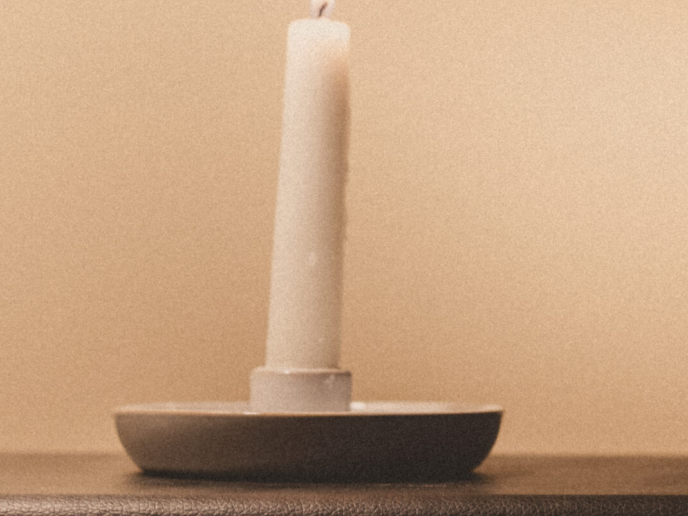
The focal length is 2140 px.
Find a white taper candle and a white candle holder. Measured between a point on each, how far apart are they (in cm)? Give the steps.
White taper candle: at (310, 213), depth: about 64.4 cm
White candle holder: at (309, 442), depth: about 62.5 cm
Offset in the image plane: about 6.9 cm
Depth offset = 64.4 - 62.5 = 1.9 cm
Straight-line distance = sqrt(offset in the image plane^2 + depth offset^2) = sqrt(6.9^2 + 1.9^2) = 7.2 cm
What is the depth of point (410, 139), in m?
0.794
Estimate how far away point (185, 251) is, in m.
0.794
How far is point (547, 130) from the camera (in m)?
0.794
